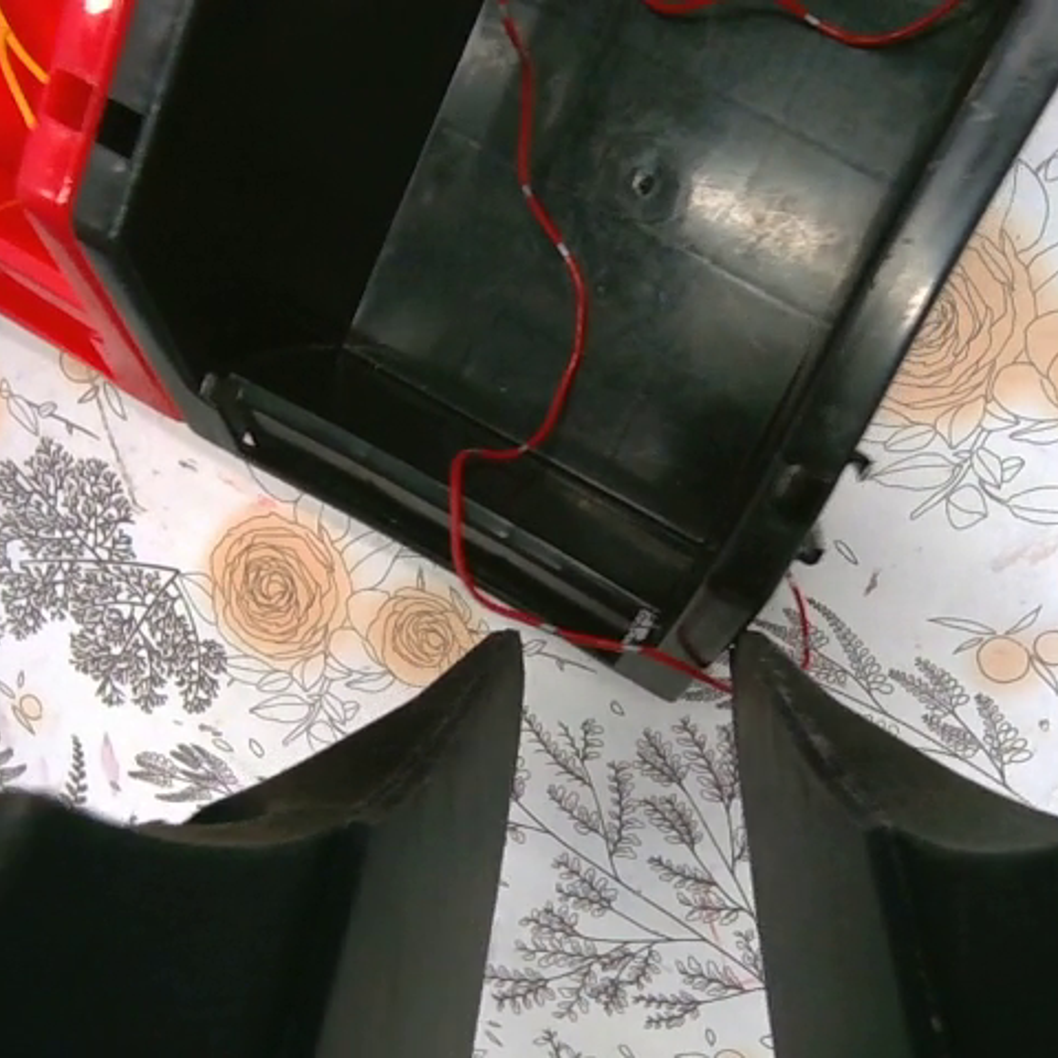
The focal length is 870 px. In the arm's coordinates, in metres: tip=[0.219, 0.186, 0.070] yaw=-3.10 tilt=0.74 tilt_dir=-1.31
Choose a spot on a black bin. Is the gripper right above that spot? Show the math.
Black bin: pixel (336, 281)
Going straight down, the gripper lands at: (625, 649)
Error right in the picture ≈ -0.072 m
Error up in the picture ≈ 0.068 m
Picture right, in the arm's axes = (cos(yaw), sin(yaw)) = (cos(-3.10), sin(-3.10)) = (-0.999, -0.042)
Picture up, in the arm's axes = (-sin(yaw), cos(yaw)) = (0.042, -0.999)
Move = error right × picture right + error up × picture up = -0.072 × (-0.999, -0.042) + 0.068 × (0.042, -0.999) = (0.075, -0.065) m
Goal = tip + move = (0.219, 0.186) + (0.075, -0.065) = (0.294, 0.121) m
Length of the move = √(0.075² + (-0.065)²) = 0.099 m
Lined up (within 0.02 m)? 0.099 ≥ 0.02, so no
